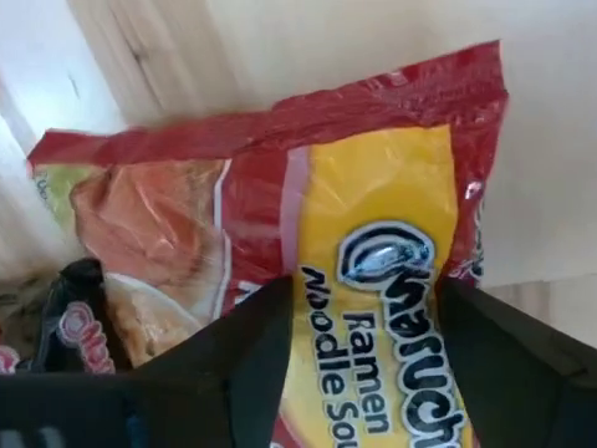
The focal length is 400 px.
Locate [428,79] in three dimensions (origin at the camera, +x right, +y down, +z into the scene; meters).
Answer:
(0.027, -0.030, 0.081)

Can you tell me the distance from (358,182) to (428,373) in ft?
0.17

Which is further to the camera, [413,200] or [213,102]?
[213,102]

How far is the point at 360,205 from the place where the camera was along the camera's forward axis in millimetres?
85

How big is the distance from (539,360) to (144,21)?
0.371ft

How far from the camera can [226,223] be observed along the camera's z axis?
91 millimetres

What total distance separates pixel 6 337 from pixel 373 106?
11.8cm

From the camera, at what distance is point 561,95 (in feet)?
0.28

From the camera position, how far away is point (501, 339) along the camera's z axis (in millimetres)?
71

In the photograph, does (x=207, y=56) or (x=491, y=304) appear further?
(x=207, y=56)

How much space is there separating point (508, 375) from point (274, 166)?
0.06 meters

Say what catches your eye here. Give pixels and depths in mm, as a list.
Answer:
- darker packet (69, 336): 117 mm
- red-and-yellow Maruchan packet (337, 237): 88 mm
- wooden table (337, 45): 93 mm

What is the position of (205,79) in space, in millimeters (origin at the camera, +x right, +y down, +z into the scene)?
(-23, -37, 105)

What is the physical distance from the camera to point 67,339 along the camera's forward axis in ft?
0.38

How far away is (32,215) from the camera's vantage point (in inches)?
5.48

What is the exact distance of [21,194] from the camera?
137 mm

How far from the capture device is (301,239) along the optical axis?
90 mm
